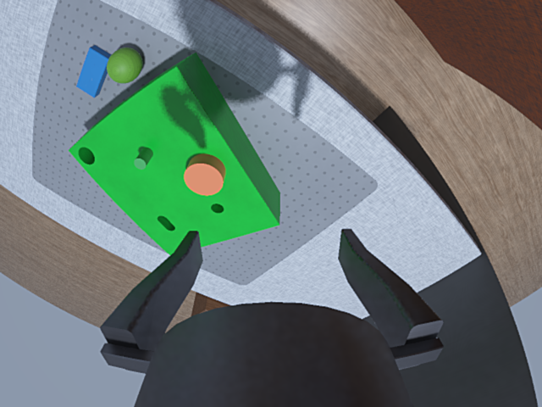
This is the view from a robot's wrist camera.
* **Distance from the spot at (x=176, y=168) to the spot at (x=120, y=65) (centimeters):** 12.5
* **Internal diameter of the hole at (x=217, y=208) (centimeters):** 1.6
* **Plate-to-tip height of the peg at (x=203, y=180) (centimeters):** 1.7
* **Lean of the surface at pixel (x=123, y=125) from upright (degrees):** 90
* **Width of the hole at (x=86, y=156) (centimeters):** 2.5
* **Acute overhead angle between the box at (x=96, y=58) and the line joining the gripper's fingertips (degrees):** 50
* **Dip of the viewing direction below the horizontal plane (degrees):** 47
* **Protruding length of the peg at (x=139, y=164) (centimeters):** 2.1
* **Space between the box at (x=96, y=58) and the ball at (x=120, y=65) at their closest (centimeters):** 0.6
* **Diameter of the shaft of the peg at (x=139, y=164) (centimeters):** 1.4
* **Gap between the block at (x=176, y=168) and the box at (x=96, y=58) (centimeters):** 2.7
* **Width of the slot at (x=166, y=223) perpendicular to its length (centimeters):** 1.6
